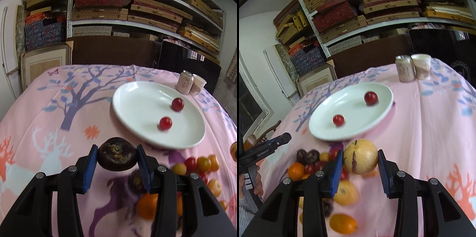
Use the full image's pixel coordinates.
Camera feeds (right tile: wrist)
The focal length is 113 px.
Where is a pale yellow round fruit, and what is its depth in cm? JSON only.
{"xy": [361, 157], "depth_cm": 10.8}
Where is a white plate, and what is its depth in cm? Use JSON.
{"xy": [327, 126], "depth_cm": 31.9}
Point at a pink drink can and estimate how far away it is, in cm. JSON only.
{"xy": [404, 68], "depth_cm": 32.5}
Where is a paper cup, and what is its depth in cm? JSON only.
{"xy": [421, 66], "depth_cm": 29.4}
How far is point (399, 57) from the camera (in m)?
0.333
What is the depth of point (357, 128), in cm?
26.9
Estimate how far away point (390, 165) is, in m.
0.090
